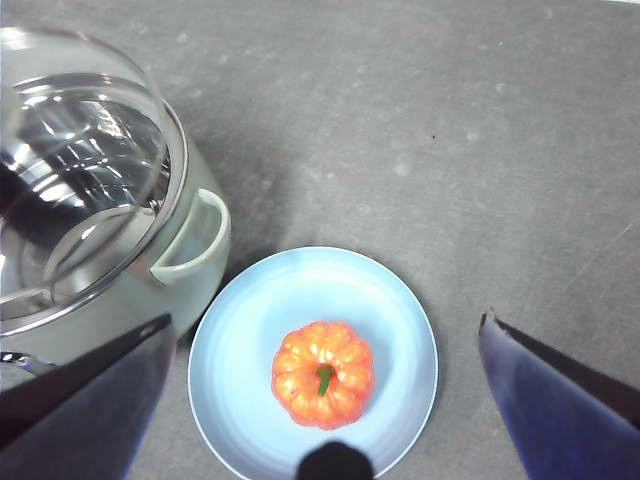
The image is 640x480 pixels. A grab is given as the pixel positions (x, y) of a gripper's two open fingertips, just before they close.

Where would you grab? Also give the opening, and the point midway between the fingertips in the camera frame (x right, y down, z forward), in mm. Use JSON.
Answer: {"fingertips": [[270, 402], [378, 354]], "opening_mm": 90, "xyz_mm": [-2, 108, 349]}

